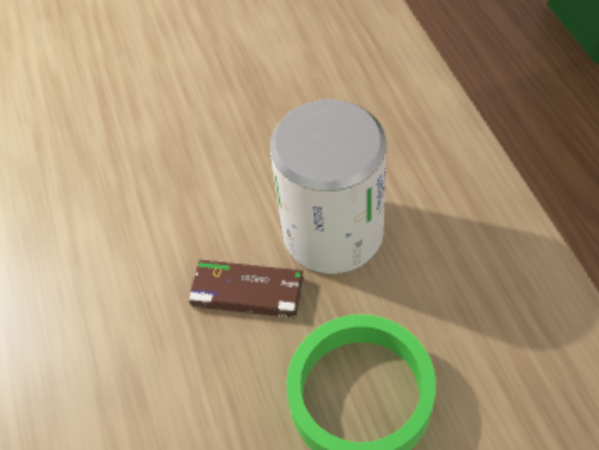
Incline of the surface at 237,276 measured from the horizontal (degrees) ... 0
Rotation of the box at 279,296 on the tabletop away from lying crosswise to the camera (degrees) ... 9
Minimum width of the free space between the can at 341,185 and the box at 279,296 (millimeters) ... 7
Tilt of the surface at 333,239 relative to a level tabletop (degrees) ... 90
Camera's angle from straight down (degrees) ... 33
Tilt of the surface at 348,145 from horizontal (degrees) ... 0
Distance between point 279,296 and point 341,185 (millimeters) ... 108
